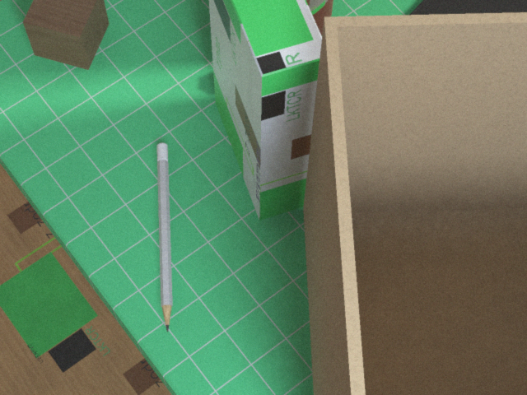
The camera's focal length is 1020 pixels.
**Question:** Along the viewing direction, how far away is the pencil @ (165, 232)? A rough figure will do.
**Answer:** 0.67 m

**Question:** How far back from the lens is the cube @ (67, 30)? A rough figure will do.
**Answer:** 0.69 m

**Question:** Quick check: how far is the cube @ (67, 30) from the pencil @ (165, 232)? A rough figure will do.
**Answer:** 0.15 m

**Question:** What's the distance from my viewpoint to the spot at pixel (271, 145)? A rough figure will do.
**Answer:** 0.59 m

